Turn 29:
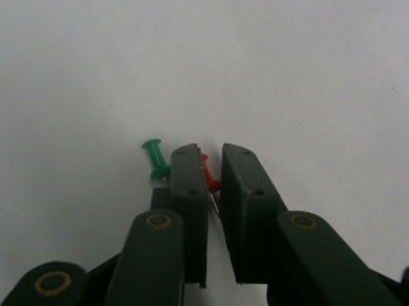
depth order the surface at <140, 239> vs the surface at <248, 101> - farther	the surface at <248, 101>
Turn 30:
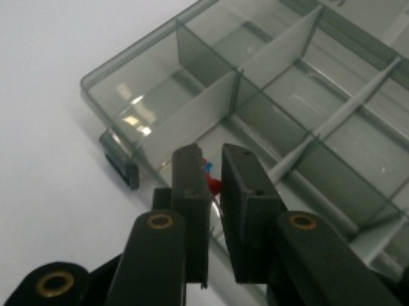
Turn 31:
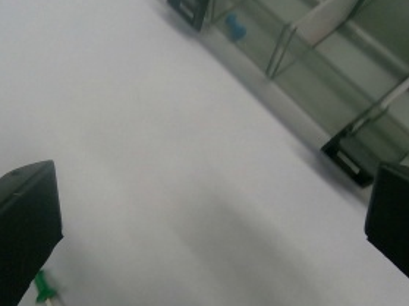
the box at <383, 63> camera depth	18.2 cm
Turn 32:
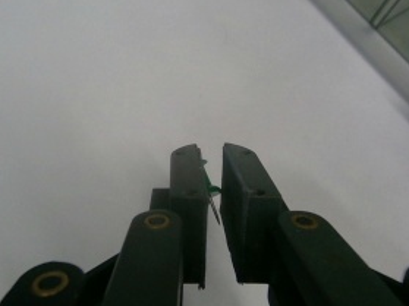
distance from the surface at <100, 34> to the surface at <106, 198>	8.5 cm
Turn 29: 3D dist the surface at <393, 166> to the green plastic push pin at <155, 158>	8.4 cm
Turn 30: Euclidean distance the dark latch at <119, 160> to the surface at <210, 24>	10.8 cm
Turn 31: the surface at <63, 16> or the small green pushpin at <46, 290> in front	the small green pushpin at <46, 290>
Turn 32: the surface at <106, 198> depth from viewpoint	13.6 cm
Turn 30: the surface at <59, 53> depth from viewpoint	21.5 cm
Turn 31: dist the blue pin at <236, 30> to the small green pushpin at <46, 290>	15.5 cm
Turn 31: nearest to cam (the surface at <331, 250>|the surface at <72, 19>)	the surface at <331, 250>
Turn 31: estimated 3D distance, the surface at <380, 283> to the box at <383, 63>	11.5 cm
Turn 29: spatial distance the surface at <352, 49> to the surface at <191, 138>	6.9 cm
